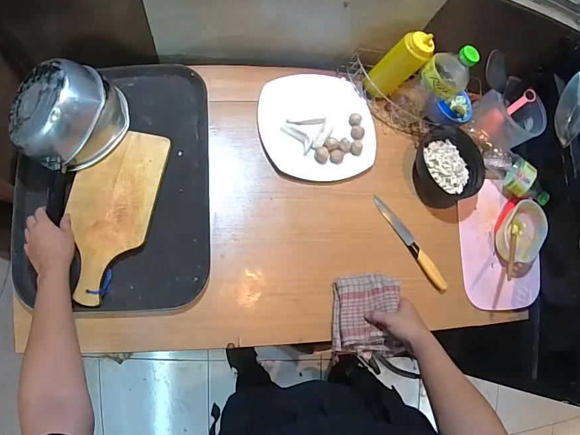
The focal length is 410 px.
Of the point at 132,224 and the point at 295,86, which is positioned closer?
the point at 132,224

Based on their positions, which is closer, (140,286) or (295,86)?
(140,286)

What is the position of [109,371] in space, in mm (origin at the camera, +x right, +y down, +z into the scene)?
(-616, 514, 1231)

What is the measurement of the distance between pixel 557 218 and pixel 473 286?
0.797 ft

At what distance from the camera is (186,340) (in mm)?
646

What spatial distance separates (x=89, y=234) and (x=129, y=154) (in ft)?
0.50

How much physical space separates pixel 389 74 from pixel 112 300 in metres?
0.65

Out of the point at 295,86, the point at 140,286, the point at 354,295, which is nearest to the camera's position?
the point at 140,286

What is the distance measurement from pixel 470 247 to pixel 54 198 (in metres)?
0.78

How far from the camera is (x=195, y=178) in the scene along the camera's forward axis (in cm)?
68.9

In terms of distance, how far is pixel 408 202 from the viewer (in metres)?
0.78

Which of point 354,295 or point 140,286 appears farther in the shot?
point 354,295

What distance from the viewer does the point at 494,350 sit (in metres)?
0.92

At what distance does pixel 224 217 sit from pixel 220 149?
0.12 meters

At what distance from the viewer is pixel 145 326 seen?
2.061 ft

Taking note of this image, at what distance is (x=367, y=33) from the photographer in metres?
0.73

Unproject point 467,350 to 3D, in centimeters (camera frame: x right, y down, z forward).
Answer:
(51.2, 35.9, 104.5)

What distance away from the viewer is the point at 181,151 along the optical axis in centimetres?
69.6

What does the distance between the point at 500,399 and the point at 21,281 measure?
1710mm

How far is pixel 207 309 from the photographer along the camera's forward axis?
2.156 feet

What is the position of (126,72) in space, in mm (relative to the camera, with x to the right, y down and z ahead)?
(-297, -281, 696)

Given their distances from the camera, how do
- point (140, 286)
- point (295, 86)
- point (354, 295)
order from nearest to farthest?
point (140, 286) < point (354, 295) < point (295, 86)

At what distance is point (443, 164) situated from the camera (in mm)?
780
